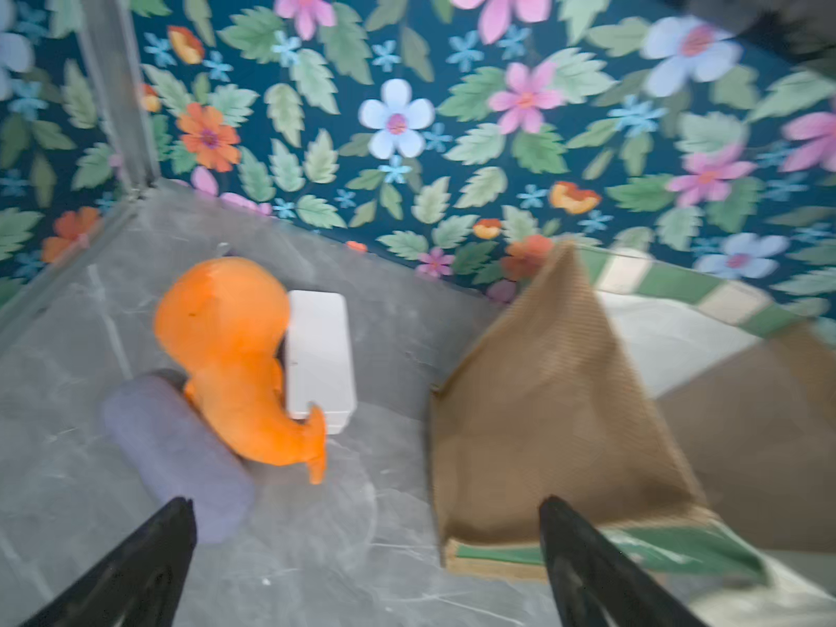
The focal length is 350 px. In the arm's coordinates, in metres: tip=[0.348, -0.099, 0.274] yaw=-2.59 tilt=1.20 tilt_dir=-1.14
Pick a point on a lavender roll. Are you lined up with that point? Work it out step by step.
Lavender roll: pixel (180, 455)
Spot straight below the gripper: (280, 596)
Gap right in the picture ≈ -0.099 m
Gap up in the picture ≈ 0.083 m
Picture right, in the arm's axes = (cos(yaw), sin(yaw)) = (cos(-2.59), sin(-2.59)) = (-0.852, -0.524)
Picture up, in the arm's axes = (-sin(yaw), cos(yaw)) = (0.524, -0.852)
Move = gap right × picture right + gap up × picture up = -0.099 × (-0.852, -0.524) + 0.083 × (0.524, -0.852) = (0.128, -0.019) m
Target = tip + move = (0.348, -0.099) + (0.128, -0.019) = (0.476, -0.118) m
Distance to move = √(0.128² + (-0.019)²) = 0.129 m
Lined up (within 0.02 m)? 0.129 ≥ 0.02, so no
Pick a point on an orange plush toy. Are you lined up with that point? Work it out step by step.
Orange plush toy: pixel (228, 347)
Spot straight below the gripper: (280, 596)
Gap right in the picture ≈ -0.080 m
Gap up in the picture ≈ 0.162 m
Picture right, in the arm's axes = (cos(yaw), sin(yaw)) = (cos(-2.59), sin(-2.59)) = (-0.852, -0.524)
Picture up, in the arm's axes = (-sin(yaw), cos(yaw)) = (0.524, -0.852)
Move = gap right × picture right + gap up × picture up = -0.080 × (-0.852, -0.524) + 0.162 × (0.524, -0.852) = (0.153, -0.096) m
Target = tip + move = (0.348, -0.099) + (0.153, -0.096) = (0.501, -0.195) m
Distance to move = √(0.153² + (-0.096)²) = 0.181 m
Lined up (within 0.02 m)? 0.181 ≥ 0.02, so no
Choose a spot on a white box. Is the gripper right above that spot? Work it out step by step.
White box: pixel (322, 352)
Spot straight below the gripper: (280, 596)
Gap right in the picture ≈ 0.006 m
Gap up in the picture ≈ 0.187 m
Picture right, in the arm's axes = (cos(yaw), sin(yaw)) = (cos(-2.59), sin(-2.59)) = (-0.852, -0.524)
Picture up, in the arm's axes = (-sin(yaw), cos(yaw)) = (0.524, -0.852)
Move = gap right × picture right + gap up × picture up = 0.006 × (-0.852, -0.524) + 0.187 × (0.524, -0.852) = (0.093, -0.162) m
Target = tip + move = (0.348, -0.099) + (0.093, -0.162) = (0.441, -0.261) m
Distance to move = √(0.093² + (-0.162)²) = 0.187 m
Lined up (within 0.02 m)? 0.187 ≥ 0.02, so no
